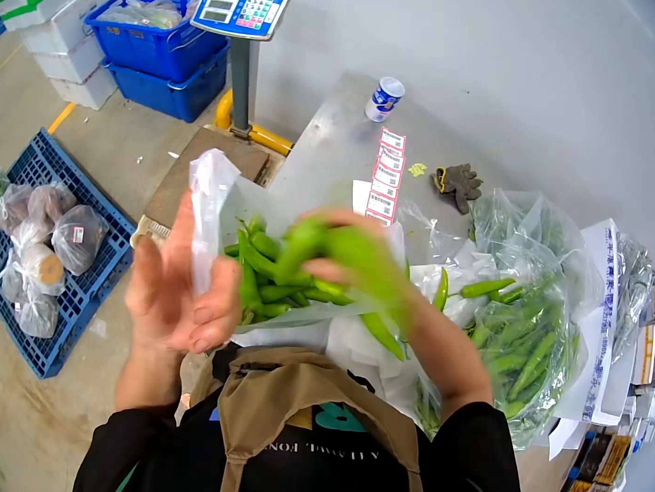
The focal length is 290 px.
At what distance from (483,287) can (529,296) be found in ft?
0.456

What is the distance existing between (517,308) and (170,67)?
152.5cm

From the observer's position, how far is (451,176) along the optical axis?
70.9cm

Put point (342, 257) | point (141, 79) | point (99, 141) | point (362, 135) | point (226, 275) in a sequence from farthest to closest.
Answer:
point (99, 141)
point (141, 79)
point (362, 135)
point (342, 257)
point (226, 275)

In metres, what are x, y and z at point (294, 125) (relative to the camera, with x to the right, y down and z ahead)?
(-0.149, -0.588, 1.310)

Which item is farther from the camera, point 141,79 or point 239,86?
point 141,79

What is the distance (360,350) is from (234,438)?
401 millimetres

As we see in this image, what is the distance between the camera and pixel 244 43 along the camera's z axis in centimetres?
61.6

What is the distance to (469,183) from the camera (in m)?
0.742

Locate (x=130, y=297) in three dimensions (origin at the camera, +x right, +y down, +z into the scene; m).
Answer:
(-0.124, 0.033, 0.150)

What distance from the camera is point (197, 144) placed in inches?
36.01

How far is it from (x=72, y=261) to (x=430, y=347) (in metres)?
1.353

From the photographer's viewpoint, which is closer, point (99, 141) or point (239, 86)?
point (239, 86)

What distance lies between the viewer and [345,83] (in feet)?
2.428

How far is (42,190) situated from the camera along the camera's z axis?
0.770 metres

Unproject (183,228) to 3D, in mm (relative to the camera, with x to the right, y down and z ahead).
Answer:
(-99, -12, 182)

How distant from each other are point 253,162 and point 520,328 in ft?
3.187

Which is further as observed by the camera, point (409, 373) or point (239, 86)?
point (239, 86)

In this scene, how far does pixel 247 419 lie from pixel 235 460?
52 millimetres

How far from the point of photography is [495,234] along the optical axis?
0.670 metres

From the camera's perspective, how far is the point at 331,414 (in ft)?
0.820

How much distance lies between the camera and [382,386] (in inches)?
21.88

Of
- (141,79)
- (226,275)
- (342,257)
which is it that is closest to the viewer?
(226,275)
